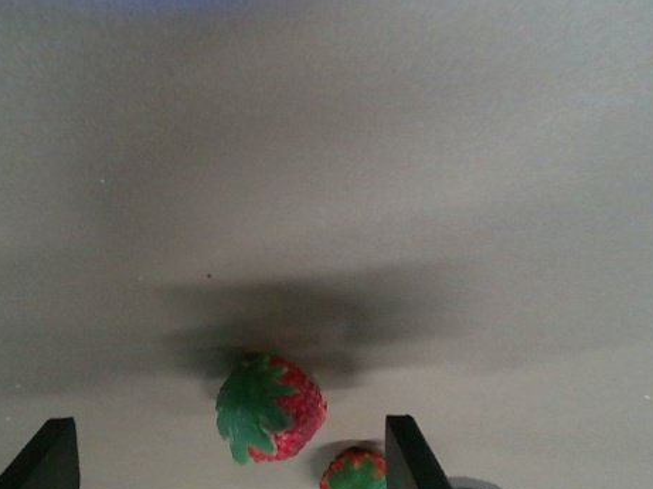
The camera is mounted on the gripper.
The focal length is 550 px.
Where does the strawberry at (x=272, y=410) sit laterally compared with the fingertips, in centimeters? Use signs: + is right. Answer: 1.2
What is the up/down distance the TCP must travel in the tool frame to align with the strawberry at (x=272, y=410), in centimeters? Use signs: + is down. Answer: -0.8
